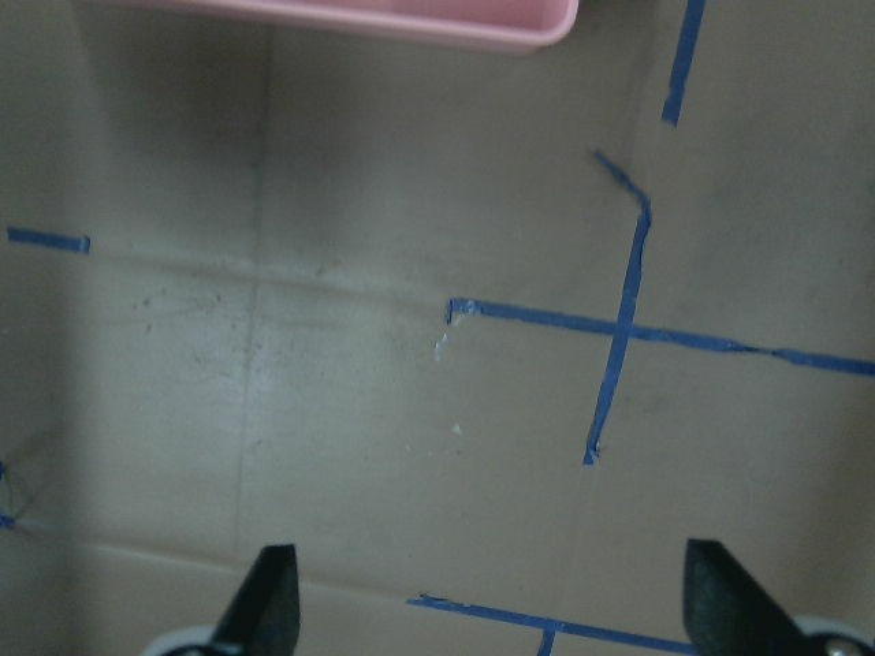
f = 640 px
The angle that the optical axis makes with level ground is 74 degrees.
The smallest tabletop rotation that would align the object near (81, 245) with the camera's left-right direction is 7 degrees.
